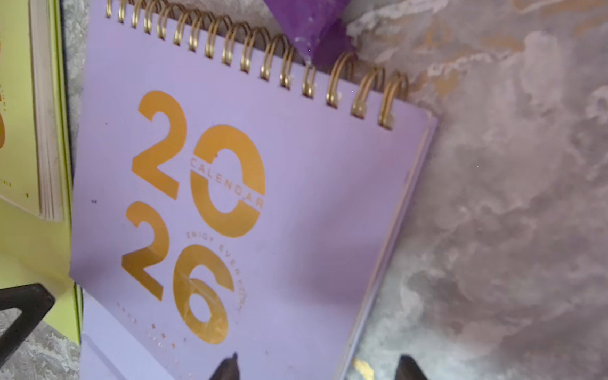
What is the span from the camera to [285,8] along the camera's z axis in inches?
3.60

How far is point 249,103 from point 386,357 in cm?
8.7

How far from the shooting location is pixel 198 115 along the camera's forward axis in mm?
128

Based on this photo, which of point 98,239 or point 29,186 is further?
point 29,186

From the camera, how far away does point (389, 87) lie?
8.9cm

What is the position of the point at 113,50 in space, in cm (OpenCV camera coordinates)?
(-7.9, -5.4, 14.9)

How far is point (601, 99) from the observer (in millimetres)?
78

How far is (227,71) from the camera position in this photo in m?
0.118

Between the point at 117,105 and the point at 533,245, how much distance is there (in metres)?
0.157

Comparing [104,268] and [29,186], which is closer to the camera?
[104,268]

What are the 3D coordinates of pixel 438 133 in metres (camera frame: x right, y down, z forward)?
(0.037, -0.015, 0.097)

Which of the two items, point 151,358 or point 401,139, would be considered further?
point 151,358

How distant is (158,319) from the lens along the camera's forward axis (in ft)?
0.526

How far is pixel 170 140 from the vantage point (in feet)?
0.454

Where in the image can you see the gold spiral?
(254, 51)

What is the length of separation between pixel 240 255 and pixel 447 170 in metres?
0.073

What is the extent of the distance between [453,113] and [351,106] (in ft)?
0.089

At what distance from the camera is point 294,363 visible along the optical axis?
119mm
